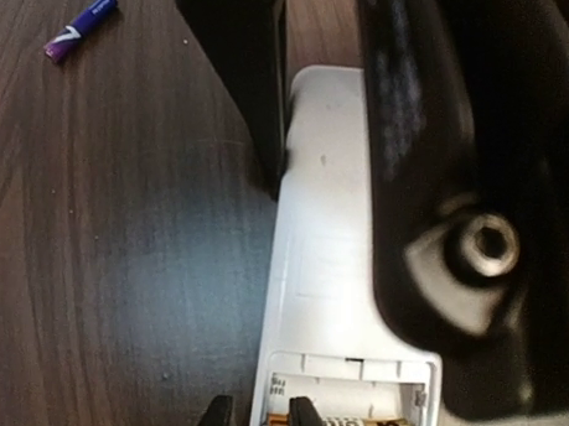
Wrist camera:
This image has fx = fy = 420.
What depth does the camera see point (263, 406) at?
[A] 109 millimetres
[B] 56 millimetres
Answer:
A
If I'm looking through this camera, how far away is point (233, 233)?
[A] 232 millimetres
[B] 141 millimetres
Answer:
B
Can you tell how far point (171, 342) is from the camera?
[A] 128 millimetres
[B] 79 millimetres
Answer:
A
